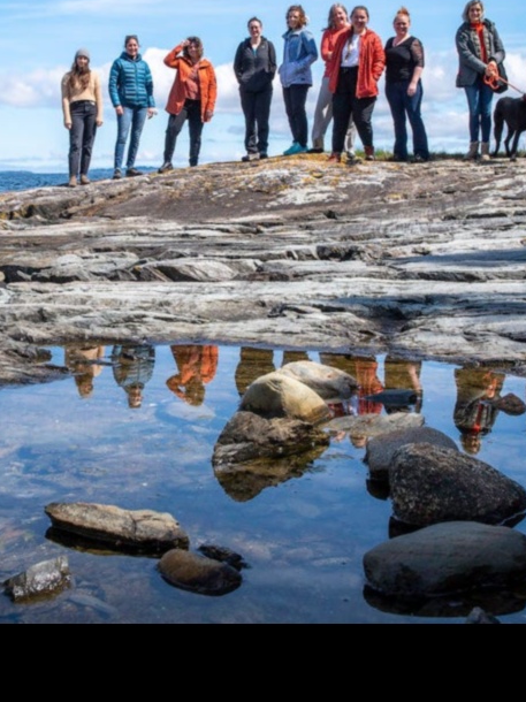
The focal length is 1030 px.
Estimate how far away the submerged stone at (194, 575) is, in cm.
306.8
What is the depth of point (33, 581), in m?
3.016
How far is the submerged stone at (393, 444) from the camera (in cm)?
420.7
